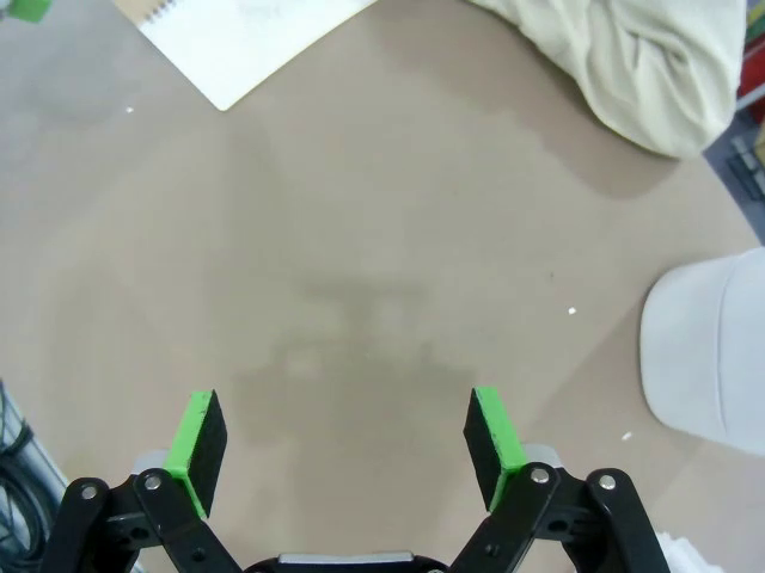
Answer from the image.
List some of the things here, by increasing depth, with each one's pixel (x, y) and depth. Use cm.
1. white plastic container: [702, 342], 21.8 cm
2. spiral notebook: [225, 49], 28.5 cm

